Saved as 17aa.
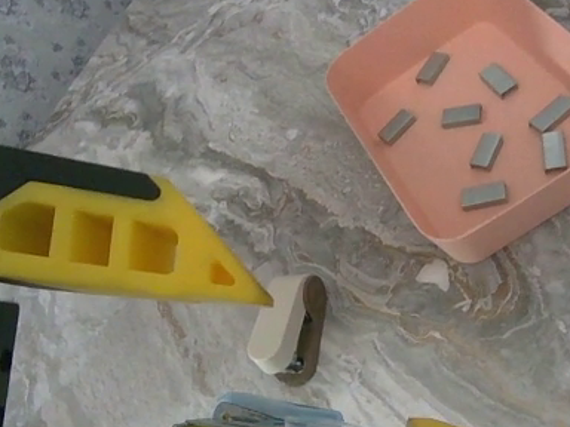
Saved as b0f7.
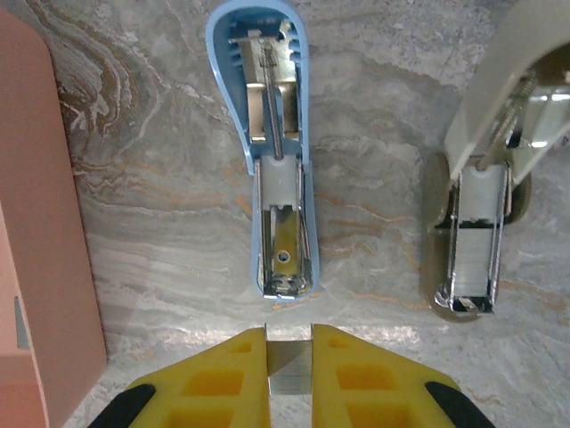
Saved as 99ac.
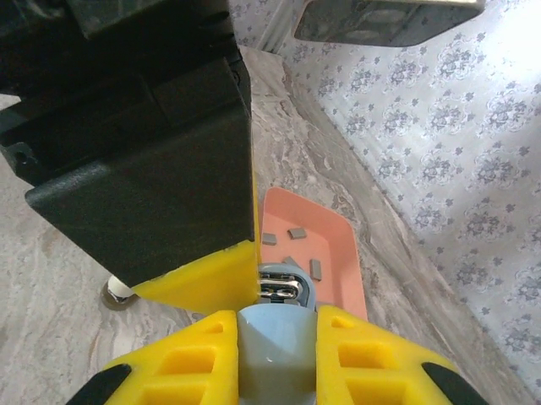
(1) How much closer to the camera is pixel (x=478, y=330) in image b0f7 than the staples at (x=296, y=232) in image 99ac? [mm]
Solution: 287 mm
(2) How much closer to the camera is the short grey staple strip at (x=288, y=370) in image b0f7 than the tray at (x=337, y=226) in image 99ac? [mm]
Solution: 349 mm
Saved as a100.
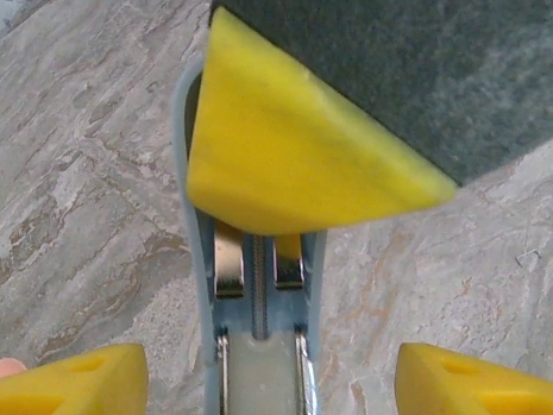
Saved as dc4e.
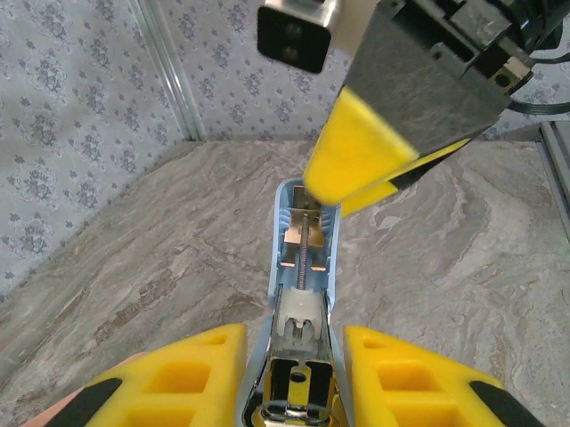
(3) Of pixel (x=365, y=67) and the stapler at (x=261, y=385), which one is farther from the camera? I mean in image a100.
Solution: the stapler at (x=261, y=385)
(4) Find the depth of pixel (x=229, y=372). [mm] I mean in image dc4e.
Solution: 65 mm
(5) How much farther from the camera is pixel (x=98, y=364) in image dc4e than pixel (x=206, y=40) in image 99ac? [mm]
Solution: 311 mm
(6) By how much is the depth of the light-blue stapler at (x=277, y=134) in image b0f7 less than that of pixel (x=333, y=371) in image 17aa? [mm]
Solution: 219 mm
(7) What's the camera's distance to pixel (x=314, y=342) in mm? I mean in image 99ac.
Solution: 72 mm
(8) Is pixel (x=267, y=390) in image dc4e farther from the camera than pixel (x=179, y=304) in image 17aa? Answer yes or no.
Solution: no
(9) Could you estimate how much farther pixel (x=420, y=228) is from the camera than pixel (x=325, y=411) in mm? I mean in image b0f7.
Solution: 83 mm
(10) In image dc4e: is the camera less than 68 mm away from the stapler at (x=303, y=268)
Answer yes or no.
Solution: no
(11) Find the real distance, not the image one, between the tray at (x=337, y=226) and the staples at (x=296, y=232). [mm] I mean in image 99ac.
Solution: 57 mm
